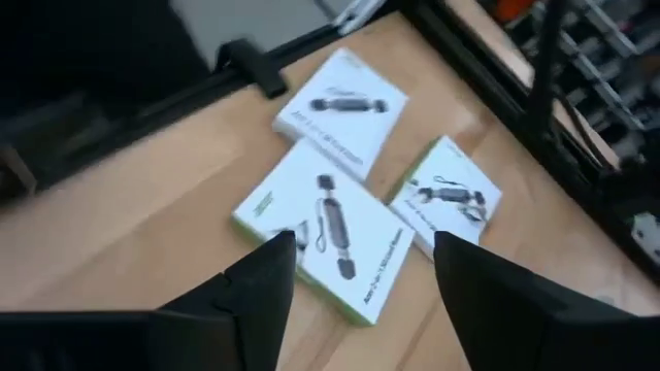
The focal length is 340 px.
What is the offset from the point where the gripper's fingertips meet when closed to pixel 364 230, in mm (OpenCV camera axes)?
(13, 12, 128)

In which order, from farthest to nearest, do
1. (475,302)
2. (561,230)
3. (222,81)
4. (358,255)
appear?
(561,230) → (222,81) → (358,255) → (475,302)

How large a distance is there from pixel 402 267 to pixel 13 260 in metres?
0.23

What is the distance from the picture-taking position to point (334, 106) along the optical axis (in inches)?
10.76

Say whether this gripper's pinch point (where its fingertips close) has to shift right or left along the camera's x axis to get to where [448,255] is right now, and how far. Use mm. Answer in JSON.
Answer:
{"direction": "right", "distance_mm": 21}

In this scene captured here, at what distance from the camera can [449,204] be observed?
288mm

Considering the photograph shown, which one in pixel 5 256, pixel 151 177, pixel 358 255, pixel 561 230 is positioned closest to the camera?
pixel 5 256

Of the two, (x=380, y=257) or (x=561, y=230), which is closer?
(x=380, y=257)

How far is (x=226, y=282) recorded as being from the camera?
70 millimetres

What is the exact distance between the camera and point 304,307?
8.31 inches

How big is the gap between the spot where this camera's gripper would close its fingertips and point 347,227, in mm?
123

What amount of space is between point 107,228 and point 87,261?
0.75 inches

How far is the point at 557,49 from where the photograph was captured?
1.129 ft

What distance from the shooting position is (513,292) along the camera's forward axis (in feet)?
0.21

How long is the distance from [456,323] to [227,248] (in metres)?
0.15

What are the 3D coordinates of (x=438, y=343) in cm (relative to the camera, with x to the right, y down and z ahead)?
(7.9, 11.5, 24.3)

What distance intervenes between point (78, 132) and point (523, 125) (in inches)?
16.92

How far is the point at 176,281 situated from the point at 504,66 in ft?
1.45

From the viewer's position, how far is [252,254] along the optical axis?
3.43 inches

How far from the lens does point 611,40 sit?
1452mm

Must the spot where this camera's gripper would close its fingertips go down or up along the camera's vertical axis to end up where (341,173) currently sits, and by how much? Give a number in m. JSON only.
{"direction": "up", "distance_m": 0.028}

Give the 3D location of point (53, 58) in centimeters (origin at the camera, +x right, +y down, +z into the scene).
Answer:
(-17.1, -7.9, 20.3)

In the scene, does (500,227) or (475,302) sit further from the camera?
(500,227)

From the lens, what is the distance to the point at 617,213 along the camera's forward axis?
1.289 feet

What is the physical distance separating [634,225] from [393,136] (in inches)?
13.14

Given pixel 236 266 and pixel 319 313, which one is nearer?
pixel 236 266

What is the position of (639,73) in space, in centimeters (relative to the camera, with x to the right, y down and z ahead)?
(135.8, -49.9, 145.8)
